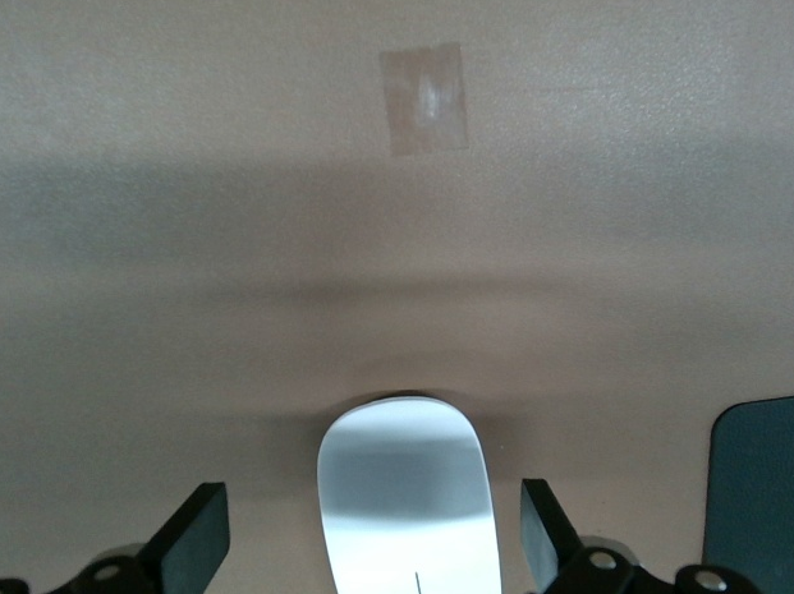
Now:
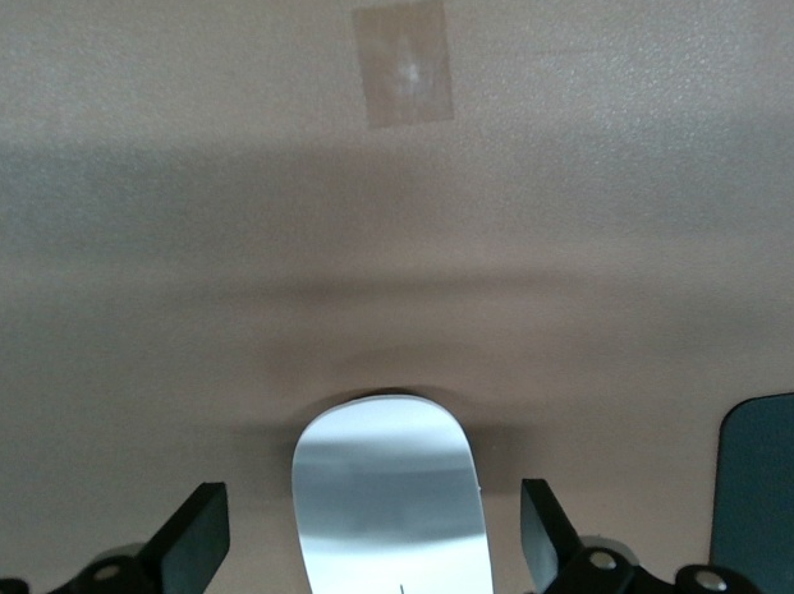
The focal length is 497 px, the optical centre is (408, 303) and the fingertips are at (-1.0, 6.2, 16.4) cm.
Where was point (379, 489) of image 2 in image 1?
[396, 483]
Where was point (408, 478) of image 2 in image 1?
[423, 473]
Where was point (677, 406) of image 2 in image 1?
[671, 410]
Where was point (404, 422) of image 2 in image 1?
[420, 421]
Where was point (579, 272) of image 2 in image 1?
[581, 286]
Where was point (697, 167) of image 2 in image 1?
[688, 192]
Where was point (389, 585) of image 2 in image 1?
[405, 574]
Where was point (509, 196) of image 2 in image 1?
[517, 216]
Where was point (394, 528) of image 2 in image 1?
[410, 518]
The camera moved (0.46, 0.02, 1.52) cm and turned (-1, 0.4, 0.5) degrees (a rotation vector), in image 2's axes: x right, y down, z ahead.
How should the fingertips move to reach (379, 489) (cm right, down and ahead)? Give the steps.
Match in image 1: (396, 483)
Lens distortion: small
Corrected for the turn = (396, 483) rotated by (1, -0.4, -0.5) degrees = (394, 473)
Parallax in y = 473 - 489 = -16 px
Pixels from centre = 473 - 303 = 170 px
Depth = (focal length · move down - pixels from centre · move ahead) / parallax = (497 · 0.02 - 170 · 1.52) / (-16) = (9.94 - 258.4) / (-16) = -248.46 / (-16) = 15.5 cm
Right of the camera = (x - centre x) · depth / focal length = (379 - 408) · 15.5 / 497 = -0.9 cm
Down from the camera = (y - centre y) · depth / focal length = (489 - 303) · 15.5 / 497 = 5.8 cm
Offset = (right, down, depth) - fingertips = (-0.9, 5.8, 15.5) - (-1.0, 6.2, 16.4) = (0.1, -0.4, -0.9) cm
Between the fingers? yes
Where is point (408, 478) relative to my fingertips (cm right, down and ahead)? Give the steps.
Match in image 1: (423, 473)
Lens distortion: small
Corrected for the turn = (423, 473) rotated by (1, -0.4, -0.5) degrees = (421, 463)
Parallax in y = 463 - 478 = -15 px
Pixels from centre = 463 - 303 = 160 px
Depth = (focal length · move down - pixels from centre · move ahead) / parallax = (497 · 0.02 - 160 · 1.52) / (-15) = (9.94 - 243.2) / (-15) = -233.26 / (-15) = 15.6 cm
Right of the camera = (x - centre x) · depth / focal length = (408 - 408) · 15.6 / 497 = 0.0 cm
Down from the camera = (y - centre y) · depth / focal length = (478 - 303) · 15.6 / 497 = 5.5 cm
Offset = (right, down, depth) - fingertips = (0.0, 5.5, 15.6) - (-1.0, 6.2, 16.4) = (1.0, -0.7, -0.8) cm
Between the fingers? yes
